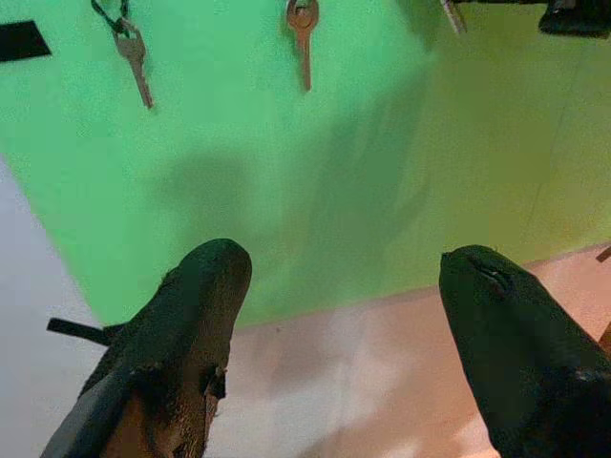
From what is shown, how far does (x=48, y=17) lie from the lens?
0.185 meters

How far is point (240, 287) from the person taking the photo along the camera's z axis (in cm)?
9.6

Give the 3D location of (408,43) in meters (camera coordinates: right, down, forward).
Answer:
(0.061, -0.117, 0.238)

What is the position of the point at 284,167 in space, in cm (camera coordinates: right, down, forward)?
(-1.7, -4.3, 26.2)

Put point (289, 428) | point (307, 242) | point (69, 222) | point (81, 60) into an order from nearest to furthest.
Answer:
point (81, 60), point (69, 222), point (307, 242), point (289, 428)

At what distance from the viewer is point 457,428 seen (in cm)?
58.2

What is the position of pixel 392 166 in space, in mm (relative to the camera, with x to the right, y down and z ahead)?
(62, -48, 285)

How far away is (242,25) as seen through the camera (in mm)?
208

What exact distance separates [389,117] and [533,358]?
22.3cm

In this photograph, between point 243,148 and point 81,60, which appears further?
point 243,148

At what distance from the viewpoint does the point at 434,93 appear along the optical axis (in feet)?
0.859

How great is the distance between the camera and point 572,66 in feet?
0.910

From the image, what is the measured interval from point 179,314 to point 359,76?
0.213 metres

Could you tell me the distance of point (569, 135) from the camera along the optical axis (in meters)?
0.316

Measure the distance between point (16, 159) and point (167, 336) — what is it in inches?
8.49

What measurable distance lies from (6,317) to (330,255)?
23.8 centimetres

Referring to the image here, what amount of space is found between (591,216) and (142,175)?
412 millimetres

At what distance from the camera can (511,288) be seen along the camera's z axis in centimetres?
7.5

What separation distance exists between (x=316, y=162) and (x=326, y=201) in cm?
3.3

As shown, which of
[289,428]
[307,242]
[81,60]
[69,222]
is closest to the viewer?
[81,60]

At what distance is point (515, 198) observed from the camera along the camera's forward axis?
34.0cm

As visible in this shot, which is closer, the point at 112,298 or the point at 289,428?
the point at 112,298
